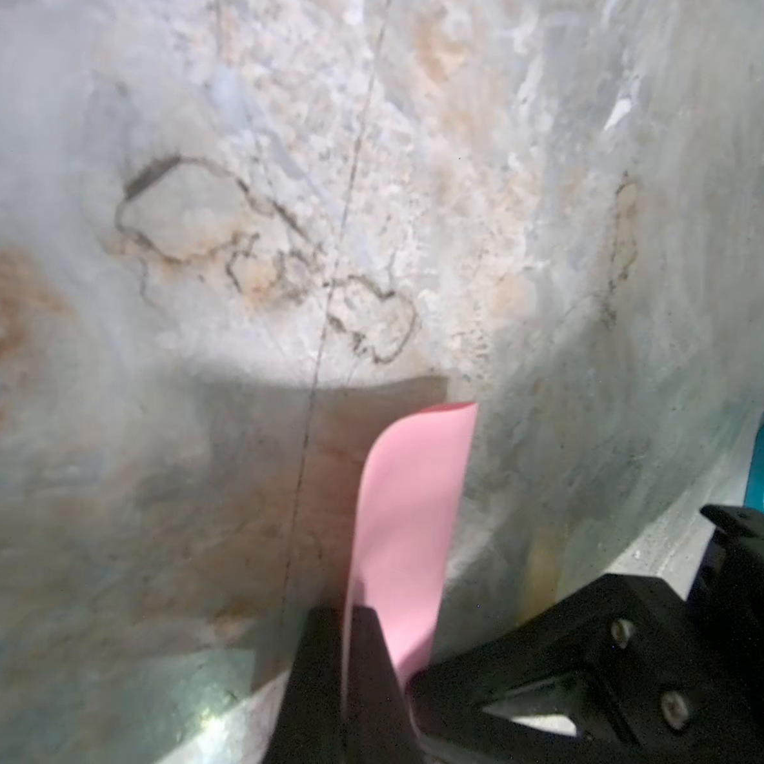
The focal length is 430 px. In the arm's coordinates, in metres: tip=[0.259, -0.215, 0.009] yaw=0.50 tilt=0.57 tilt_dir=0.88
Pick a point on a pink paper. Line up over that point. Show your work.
Pink paper: at (419, 453)
Spot straight below the gripper: (330, 615)
Error right in the picture ~ 0.022 m
Error up in the picture ~ 0.034 m
Picture right, in the arm's axes = (cos(yaw), sin(yaw)) = (cos(0.50), sin(0.50)) = (0.878, 0.479)
Picture up, in the arm's axes = (-sin(yaw), cos(yaw)) = (-0.479, 0.878)
Move = error right * picture right + error up * picture up = 0.022 * (0.878, 0.479) + 0.034 * (-0.479, 0.878) = (0.003, 0.040) m
Goal = tip + move = (0.259, -0.215) + (0.003, 0.040) = (0.262, -0.175) m
Distance to move = sqrt(0.003**2 + 0.040**2) = 0.040 m
Lined up already (within 0.02 m)? 0.040 >= 0.02, so no
